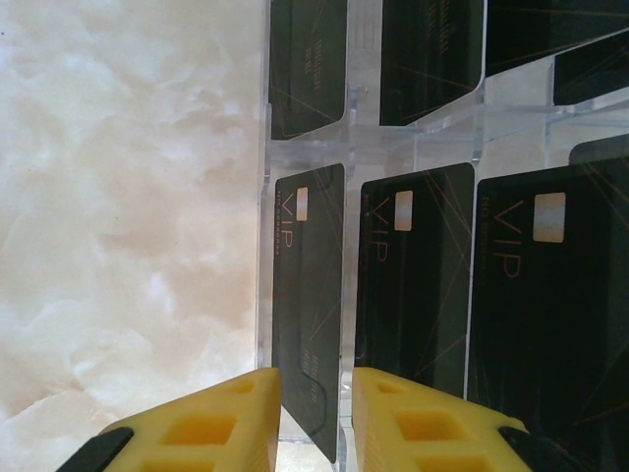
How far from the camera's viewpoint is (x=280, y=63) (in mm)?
145

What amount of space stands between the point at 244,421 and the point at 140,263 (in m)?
0.109

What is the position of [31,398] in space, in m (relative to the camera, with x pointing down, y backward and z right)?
(0.065, -0.156, -0.115)

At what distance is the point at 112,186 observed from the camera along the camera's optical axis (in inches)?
6.05

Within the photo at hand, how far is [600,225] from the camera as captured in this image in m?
0.074

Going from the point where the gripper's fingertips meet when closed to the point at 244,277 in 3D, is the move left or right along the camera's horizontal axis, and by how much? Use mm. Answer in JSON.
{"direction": "left", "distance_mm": 29}

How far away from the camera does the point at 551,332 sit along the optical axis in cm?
8.1

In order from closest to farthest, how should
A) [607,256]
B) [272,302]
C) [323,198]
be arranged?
[607,256]
[323,198]
[272,302]

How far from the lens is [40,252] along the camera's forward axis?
0.154 meters

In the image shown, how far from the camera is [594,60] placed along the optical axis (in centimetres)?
7.8

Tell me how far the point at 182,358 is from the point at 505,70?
5.85 inches

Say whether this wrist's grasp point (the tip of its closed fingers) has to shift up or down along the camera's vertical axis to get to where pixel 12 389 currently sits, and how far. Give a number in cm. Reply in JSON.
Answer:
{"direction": "down", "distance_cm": 2.6}

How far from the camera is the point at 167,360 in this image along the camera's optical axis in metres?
0.157

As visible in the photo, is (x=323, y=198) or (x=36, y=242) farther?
(x=36, y=242)

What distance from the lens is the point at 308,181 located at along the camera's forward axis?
12.6cm

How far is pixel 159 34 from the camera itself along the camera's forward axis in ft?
0.499

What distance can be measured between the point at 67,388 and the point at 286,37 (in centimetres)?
16.3

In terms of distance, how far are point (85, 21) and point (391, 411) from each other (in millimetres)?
177

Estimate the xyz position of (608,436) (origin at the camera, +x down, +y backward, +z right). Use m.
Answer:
(0.036, -0.071, 0.055)

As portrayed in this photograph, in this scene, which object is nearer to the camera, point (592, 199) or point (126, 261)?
point (592, 199)

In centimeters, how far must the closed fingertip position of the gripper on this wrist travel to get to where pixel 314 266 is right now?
3.9

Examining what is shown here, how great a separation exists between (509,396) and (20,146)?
7.44 inches

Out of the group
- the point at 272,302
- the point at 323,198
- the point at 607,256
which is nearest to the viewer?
the point at 607,256

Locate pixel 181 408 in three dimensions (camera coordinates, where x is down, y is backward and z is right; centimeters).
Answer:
(3.1, -7.1, -2.4)

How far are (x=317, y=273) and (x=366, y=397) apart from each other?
5.1 centimetres

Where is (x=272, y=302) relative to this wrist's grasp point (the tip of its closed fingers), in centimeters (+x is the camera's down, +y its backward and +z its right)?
(-1.1, -5.9, -1.7)

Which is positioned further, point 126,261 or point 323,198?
point 126,261
